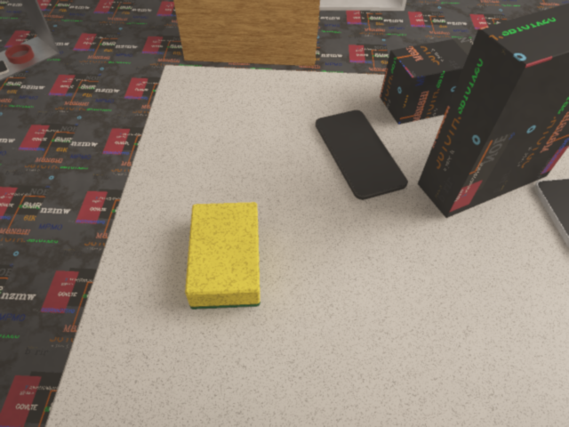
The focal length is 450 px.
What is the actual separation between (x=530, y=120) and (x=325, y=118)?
25.9 centimetres

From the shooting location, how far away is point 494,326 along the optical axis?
452mm

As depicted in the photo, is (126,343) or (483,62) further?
(126,343)

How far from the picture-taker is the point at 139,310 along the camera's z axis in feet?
1.490

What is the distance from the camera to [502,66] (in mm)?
383

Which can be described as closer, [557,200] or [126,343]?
[126,343]

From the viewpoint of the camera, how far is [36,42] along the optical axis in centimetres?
176.2

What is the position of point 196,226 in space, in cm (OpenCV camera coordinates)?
(-9.2, 1.4, 47.4)

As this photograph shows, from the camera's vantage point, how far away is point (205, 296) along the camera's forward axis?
43.4 cm

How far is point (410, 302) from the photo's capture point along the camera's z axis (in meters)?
0.466

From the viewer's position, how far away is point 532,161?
0.514m

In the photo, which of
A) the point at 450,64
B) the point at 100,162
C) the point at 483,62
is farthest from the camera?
the point at 100,162

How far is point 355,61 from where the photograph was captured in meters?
1.736

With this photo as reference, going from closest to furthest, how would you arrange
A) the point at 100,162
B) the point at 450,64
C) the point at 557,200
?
1. the point at 557,200
2. the point at 450,64
3. the point at 100,162

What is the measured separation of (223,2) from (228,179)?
3.877 feet

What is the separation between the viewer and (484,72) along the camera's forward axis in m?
0.404

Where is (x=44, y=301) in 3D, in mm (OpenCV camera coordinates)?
(-597, 217, 1122)

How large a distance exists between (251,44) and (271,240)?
1314 millimetres

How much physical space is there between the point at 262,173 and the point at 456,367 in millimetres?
306

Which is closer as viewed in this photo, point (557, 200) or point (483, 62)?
point (483, 62)

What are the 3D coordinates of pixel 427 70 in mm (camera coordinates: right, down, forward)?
(180, -180, 571)

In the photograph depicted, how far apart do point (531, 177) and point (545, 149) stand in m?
0.055

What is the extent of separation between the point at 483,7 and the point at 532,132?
185.1 centimetres
